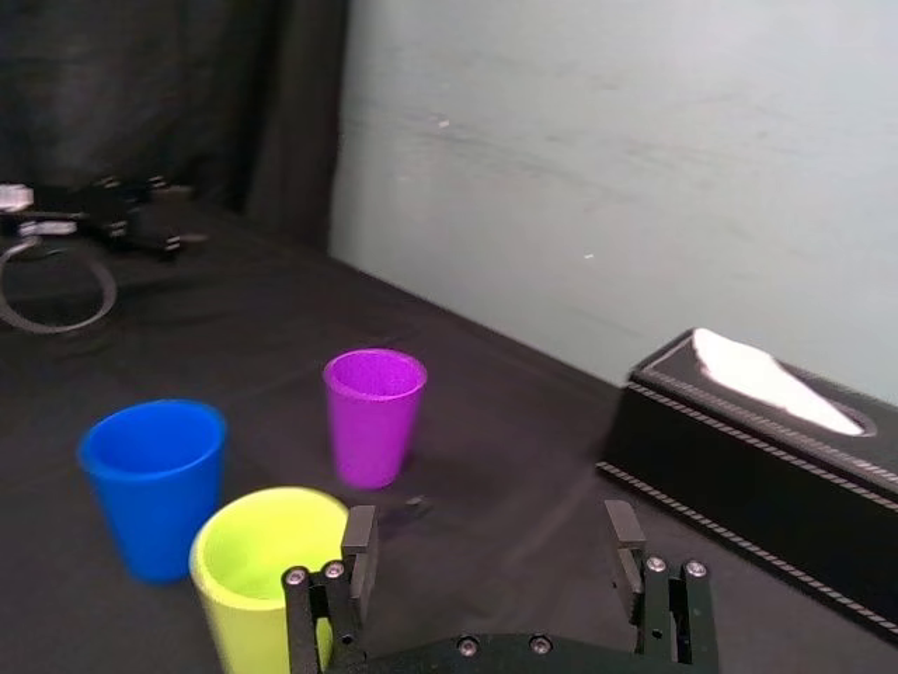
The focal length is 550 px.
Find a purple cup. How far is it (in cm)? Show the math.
Pixel: (366, 378)
Edge pixels: (374, 348), (374, 487)
Size in pixels = 487 - 348 = 139 px
Actual size ≈ 9.6 cm
Depth = focal length · actual size / size in pixels = 550 · 9.6 / 139 = 38.0 cm
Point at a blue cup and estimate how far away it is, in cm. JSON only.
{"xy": [150, 459], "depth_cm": 31.1}
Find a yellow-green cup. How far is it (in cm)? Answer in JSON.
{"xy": [275, 530], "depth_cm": 25.9}
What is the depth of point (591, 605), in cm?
32.2
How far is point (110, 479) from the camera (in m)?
0.251
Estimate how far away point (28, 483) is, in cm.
34.5
